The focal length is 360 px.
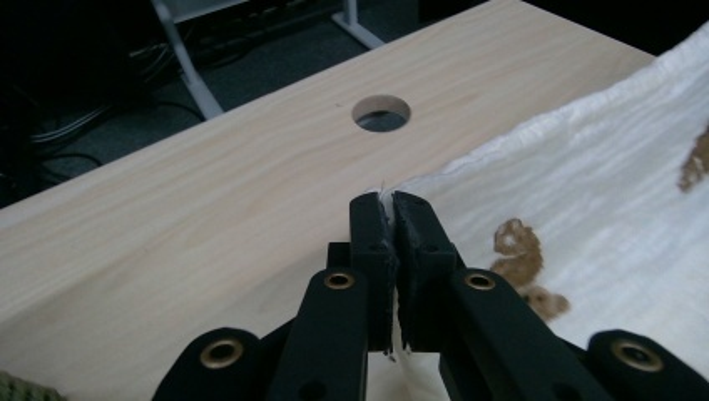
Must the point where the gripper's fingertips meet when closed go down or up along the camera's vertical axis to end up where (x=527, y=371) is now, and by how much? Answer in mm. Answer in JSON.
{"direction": "down", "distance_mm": 16}

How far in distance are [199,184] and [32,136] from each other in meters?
1.59

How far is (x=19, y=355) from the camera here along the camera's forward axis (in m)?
0.20

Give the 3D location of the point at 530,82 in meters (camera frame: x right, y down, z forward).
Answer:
(0.158, -0.106, 0.323)

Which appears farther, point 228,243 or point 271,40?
point 271,40

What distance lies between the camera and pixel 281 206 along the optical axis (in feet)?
0.83

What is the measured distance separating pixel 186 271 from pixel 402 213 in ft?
0.59

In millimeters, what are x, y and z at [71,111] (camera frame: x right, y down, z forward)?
(-1142, -362, 1449)

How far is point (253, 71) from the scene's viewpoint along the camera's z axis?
61.82 inches

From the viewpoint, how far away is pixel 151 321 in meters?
0.21

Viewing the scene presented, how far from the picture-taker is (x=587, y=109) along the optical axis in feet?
0.56

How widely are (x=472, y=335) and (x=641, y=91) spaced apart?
0.19m

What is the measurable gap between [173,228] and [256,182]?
6.4 centimetres

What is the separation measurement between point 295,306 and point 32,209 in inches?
8.54

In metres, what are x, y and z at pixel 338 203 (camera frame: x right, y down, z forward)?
(-0.011, 0.002, 0.252)

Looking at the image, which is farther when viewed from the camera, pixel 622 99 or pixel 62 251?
pixel 62 251

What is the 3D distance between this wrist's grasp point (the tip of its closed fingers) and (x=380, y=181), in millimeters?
150

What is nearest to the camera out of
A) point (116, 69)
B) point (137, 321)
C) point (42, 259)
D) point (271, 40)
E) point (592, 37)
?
point (137, 321)

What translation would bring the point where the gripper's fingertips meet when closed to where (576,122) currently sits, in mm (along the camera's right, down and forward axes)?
(95, -44, 56)

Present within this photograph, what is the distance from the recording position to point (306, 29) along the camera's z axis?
68.66 inches

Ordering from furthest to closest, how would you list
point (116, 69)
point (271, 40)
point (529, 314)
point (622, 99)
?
point (271, 40) → point (116, 69) → point (622, 99) → point (529, 314)

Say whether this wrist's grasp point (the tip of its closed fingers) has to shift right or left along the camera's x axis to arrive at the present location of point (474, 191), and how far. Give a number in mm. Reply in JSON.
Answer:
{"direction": "right", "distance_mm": 42}

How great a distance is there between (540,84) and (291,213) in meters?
0.25

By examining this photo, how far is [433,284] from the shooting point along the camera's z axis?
78 millimetres

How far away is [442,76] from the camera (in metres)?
0.34

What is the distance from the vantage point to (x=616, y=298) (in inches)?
7.62
